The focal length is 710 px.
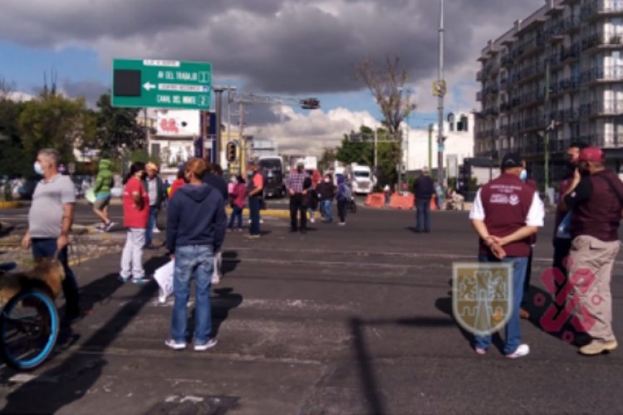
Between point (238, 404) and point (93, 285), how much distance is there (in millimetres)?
5398

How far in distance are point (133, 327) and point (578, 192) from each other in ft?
15.8

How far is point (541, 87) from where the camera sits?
240ft

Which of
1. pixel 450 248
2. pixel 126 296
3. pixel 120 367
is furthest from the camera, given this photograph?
pixel 450 248

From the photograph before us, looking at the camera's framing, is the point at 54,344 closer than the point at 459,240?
Yes

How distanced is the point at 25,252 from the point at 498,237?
966cm

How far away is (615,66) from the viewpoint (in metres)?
59.8

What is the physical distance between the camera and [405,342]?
23.6 feet

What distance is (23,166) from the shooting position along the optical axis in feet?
145

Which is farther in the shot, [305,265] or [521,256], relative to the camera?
[305,265]

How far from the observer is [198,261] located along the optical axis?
6.80m

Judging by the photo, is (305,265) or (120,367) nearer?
(120,367)

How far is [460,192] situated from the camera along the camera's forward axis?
47.9 m

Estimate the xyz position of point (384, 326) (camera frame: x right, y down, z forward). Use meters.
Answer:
(0.80, 1.32, 7.86)

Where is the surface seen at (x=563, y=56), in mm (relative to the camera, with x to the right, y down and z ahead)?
(23677, -14237, 66875)

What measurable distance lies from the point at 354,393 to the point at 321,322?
2461 millimetres

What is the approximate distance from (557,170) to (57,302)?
6322 cm

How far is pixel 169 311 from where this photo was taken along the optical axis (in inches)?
335

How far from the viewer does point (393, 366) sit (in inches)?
249

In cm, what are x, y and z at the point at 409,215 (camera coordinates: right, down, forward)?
(407, 33, 2947)

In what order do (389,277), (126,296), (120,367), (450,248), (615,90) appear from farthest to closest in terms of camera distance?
(615,90), (450,248), (389,277), (126,296), (120,367)

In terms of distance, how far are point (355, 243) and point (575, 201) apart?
9.65m

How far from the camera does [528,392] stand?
18.5 ft
